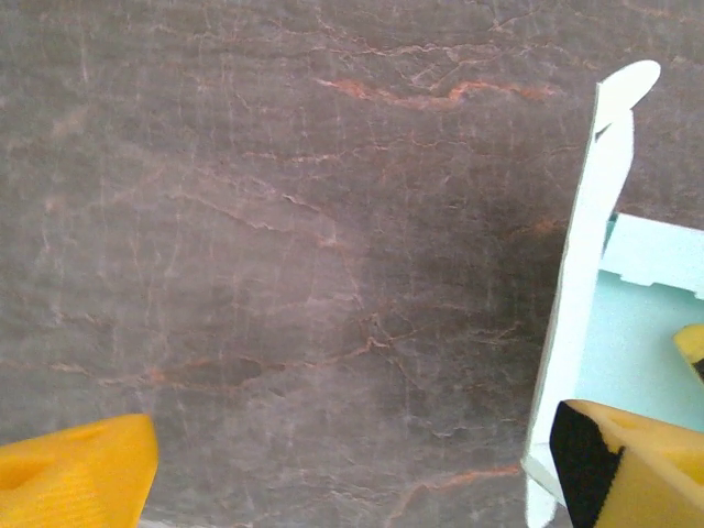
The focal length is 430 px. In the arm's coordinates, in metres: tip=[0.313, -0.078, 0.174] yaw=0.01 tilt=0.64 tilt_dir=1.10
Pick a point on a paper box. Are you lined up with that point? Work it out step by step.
Paper box: pixel (631, 272)
Spot straight below the gripper: (262, 356)
Offset right in the image: about 0.237 m
Offset up in the image: about 0.049 m
Image right, in the arm's axes = (cos(yaw), sin(yaw)) = (cos(0.01), sin(0.01)) = (1.000, 0.010)
Image up, in the arm's axes = (-sin(yaw), cos(yaw)) = (-0.010, 1.000)
Move = offset right * image right + offset up * image up = 0.237 * (1.000, 0.010) + 0.049 * (-0.010, 1.000) = (0.237, 0.051) m
New position = tip + move = (0.313, -0.078) + (0.237, 0.051) = (0.550, -0.027) m
Distance to move = sqrt(0.237^2 + 0.051^2) = 0.242 m
Lined up (within 0.02 m)? 0.242 >= 0.02, so no
